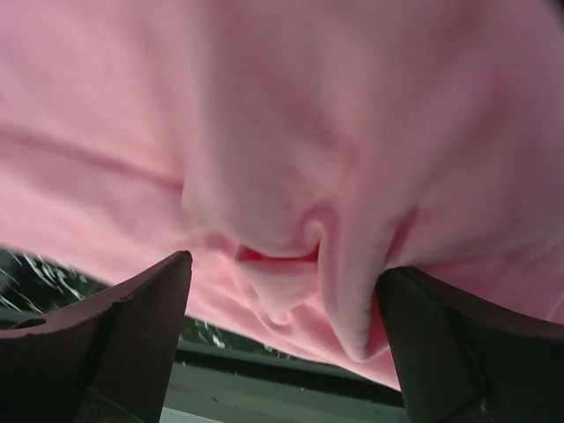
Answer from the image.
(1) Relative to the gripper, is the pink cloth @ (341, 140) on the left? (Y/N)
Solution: N
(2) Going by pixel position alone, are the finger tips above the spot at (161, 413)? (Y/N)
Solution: Y
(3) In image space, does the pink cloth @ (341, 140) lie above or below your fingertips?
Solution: Above
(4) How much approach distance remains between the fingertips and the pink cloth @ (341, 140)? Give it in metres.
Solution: Approx. 0.009 m
